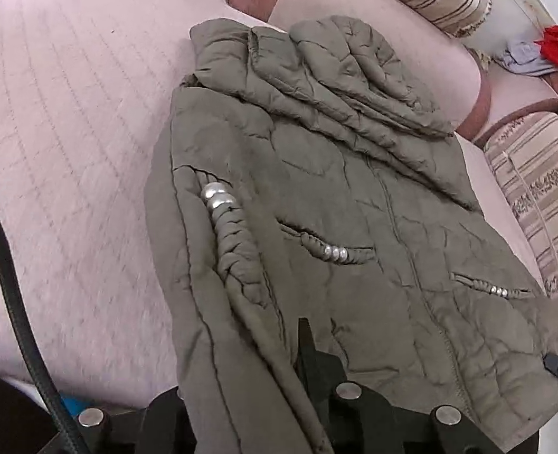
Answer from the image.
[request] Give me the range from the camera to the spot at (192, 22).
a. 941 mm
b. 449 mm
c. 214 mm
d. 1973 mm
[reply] b. 449 mm
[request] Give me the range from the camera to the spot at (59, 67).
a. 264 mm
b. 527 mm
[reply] a. 264 mm
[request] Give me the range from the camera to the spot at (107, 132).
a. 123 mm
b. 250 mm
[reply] b. 250 mm
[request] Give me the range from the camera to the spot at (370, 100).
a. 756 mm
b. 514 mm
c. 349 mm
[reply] c. 349 mm
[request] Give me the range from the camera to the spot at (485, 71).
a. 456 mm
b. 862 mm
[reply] b. 862 mm
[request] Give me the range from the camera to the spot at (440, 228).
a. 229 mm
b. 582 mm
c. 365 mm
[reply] c. 365 mm
